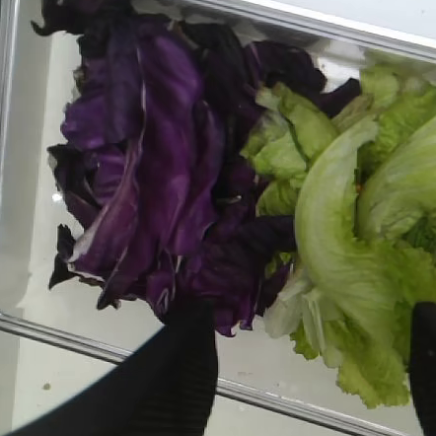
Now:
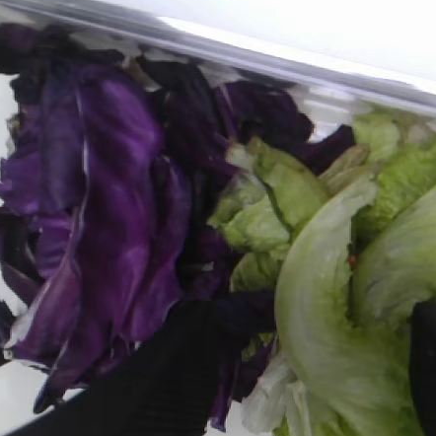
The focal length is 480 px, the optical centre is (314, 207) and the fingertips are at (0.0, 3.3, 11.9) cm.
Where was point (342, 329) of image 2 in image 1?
[348, 241]
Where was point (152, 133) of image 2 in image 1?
[195, 81]
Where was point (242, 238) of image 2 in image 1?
[267, 167]
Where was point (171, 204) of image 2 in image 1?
[208, 142]
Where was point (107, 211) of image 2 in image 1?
[158, 143]
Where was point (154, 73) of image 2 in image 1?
[193, 34]
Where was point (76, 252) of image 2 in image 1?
[136, 172]
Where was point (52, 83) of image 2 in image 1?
[116, 37]
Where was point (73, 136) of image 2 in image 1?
[133, 80]
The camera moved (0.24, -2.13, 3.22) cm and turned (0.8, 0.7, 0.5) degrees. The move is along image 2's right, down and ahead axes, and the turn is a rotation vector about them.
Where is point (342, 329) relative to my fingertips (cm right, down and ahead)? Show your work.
Match in image 1: (348, 241)
Lens distortion: small
With the camera's turn undone = (348, 241) rotated by (-0.8, -0.7, -0.5) degrees = (342, 247)
Disparity in y = 247 - 329 = -82 px
Pixels from centre = 247 - 207 = 40 px
Depth = (focal length · move down - pixels from centre · move ahead) / disparity = (480 · (-2.13) - 40 · 3.22) / (-82) = (-1022.4 - 128.8) / (-82) = -1151.2 / (-82) = 14.0 cm
Right of the camera = (x - centre x) · depth / focal length = (342 - 314) · 14.0 / 480 = 0.8 cm
Down from the camera = (y - centre y) · depth / focal length = (329 - 207) · 14.0 / 480 = 3.6 cm
Offset = (right, down, depth) - fingertips = (0.8, 3.6, 14.0) - (0.0, 3.3, 11.9) = (0.8, 0.3, 2.1) cm
Between the fingers? no
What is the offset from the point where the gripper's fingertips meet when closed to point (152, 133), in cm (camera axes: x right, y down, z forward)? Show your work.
Match in image 1: (195, 81)
Lens distortion: small
With the camera's turn undone = (195, 81) rotated by (-0.8, -0.7, -0.5) degrees = (188, 89)
Disparity in y = 89 - 133 = -44 px
Pixels from centre = 89 - 207 = -118 px
Depth = (focal length · move down - pixels from centre · move ahead) / disparity = (480 · (-2.13) - (-118) · 3.22) / (-44) = (-1022.4 - (-379.96)) / (-44) = -642.44 / (-44) = 14.6 cm
Right of the camera = (x - centre x) · depth / focal length = (152 - 314) · 14.6 / 480 = -4.9 cm
Down from the camera = (y - centre y) · depth / focal length = (133 - 207) · 14.6 / 480 = -2.3 cm
Offset = (right, down, depth) - fingertips = (-4.9, -2.3, 14.6) - (0.0, 3.3, 11.9) = (-4.9, -5.6, 2.7) cm
Between the fingers? no
